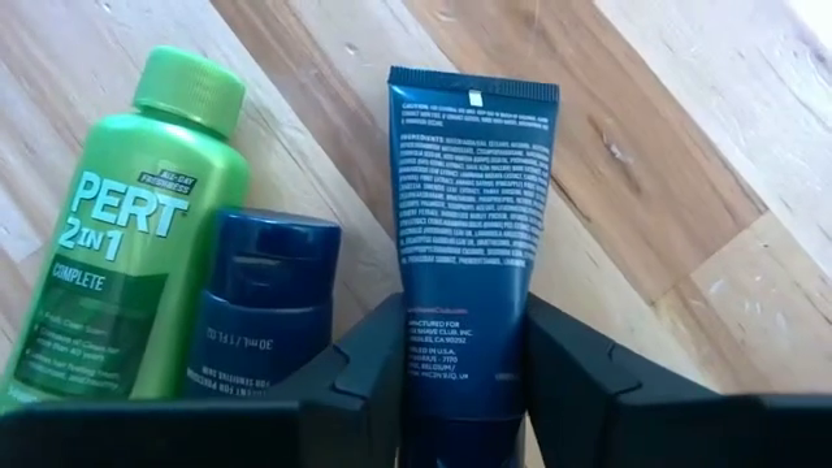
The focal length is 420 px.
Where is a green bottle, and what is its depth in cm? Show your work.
Position in the image: (160, 173)
Opposite edges: (60, 218), (207, 270)
Apparent size = √((207 − 60)² + (270 − 218)²) = 156 px
True size ≈ 3.3 cm
Distance from the camera = focal length × true size / apparent size = 420 × 3.3 / 156 = 8.9 cm
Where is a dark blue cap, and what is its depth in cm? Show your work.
Position in the image: (276, 247)
Opposite edges: (215, 253), (335, 268)
Apparent size = √((335 − 215)² + (268 − 253)²) = 121 px
True size ≈ 2.5 cm
Distance from the camera = focal length × true size / apparent size = 420 × 2.5 / 121 = 8.7 cm
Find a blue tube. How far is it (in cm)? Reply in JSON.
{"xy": [472, 122], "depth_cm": 9.7}
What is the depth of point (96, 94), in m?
0.117
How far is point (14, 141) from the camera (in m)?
0.116
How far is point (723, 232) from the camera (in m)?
0.112
